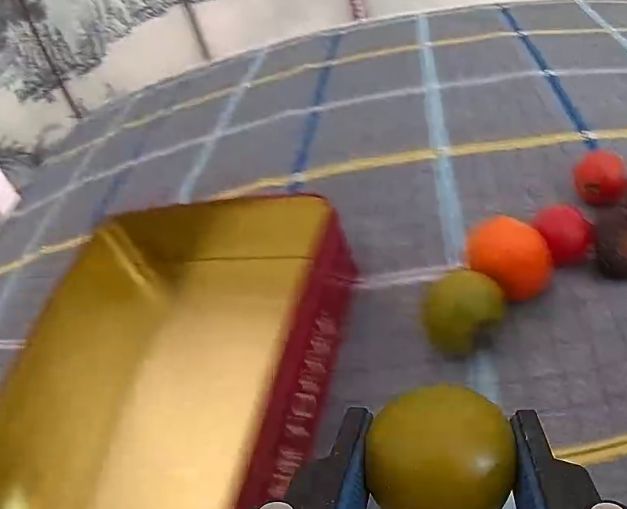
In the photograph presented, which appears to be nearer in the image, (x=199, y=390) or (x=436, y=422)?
(x=436, y=422)

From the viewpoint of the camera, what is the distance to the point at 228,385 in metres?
0.24

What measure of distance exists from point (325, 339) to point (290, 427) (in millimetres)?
49

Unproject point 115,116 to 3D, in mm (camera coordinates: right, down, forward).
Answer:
(-295, -198, 640)

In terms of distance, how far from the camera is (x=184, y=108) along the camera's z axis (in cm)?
54.6

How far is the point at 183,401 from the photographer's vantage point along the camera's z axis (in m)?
0.24

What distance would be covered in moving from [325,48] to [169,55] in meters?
0.84

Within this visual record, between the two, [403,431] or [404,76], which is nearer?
[403,431]

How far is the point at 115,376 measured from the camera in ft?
0.90

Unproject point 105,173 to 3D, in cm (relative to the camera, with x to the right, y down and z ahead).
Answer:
(-23.4, -9.0, 49.5)

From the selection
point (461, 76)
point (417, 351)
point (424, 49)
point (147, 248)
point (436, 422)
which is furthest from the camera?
point (424, 49)

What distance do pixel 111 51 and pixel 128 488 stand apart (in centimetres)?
130.9

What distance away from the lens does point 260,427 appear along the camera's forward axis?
0.16 m

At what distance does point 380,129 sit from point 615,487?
0.30 meters

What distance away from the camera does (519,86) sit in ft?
1.18

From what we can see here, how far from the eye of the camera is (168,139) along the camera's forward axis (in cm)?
49.4

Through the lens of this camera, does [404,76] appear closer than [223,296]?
No

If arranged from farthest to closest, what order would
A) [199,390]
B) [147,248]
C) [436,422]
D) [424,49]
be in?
[424,49], [147,248], [199,390], [436,422]

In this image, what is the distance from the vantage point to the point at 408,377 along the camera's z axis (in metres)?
0.21

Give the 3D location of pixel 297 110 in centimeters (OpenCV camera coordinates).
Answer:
(-2.0, -13.2, 43.5)

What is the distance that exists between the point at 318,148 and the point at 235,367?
0.19 meters

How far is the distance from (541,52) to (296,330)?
37.7 centimetres

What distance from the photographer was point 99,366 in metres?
0.28
